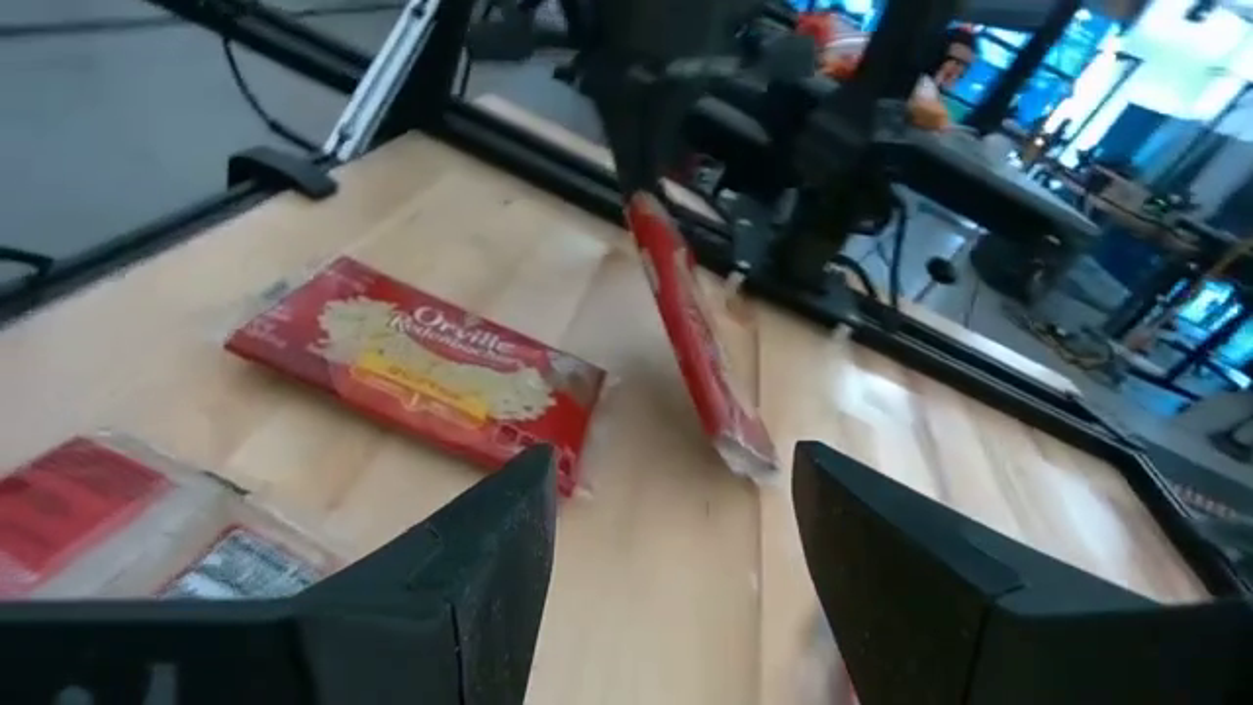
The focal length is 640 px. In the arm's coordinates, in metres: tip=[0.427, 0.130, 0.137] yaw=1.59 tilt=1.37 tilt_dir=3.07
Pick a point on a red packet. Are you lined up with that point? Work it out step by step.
Red packet: pixel (419, 363)
Going straight down, the gripper lands: below the picture
Offset right in the picture ≈ -0.061 m
Offset up in the picture ≈ 0.166 m
Picture right, in the arm's axes = (cos(yaw), sin(yaw)) = (cos(1.59), sin(1.59)) = (-0.019, 1.000)
Picture up, in the arm's axes = (-sin(yaw), cos(yaw)) = (-1.000, -0.019)
Move = offset right * picture right + offset up * picture up = -0.061 * (-0.019, 1.000) + 0.166 * (-1.000, -0.019) = (-0.165, -0.064) m
Goal = tip + move = (0.427, 0.130) + (-0.165, -0.064) = (0.262, 0.066) m
Length of the move = sqrt((-0.165)^2 + (-0.064)^2) = 0.177 m
Lined up (within 0.02 m)? 0.177 >= 0.02, so no
